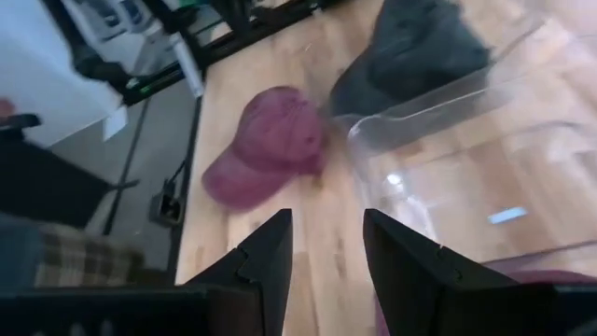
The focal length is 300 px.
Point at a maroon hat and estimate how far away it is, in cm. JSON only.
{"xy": [274, 152], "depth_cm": 43.0}
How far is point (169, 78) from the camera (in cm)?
83.9
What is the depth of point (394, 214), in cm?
37.6
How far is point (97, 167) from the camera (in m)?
2.85
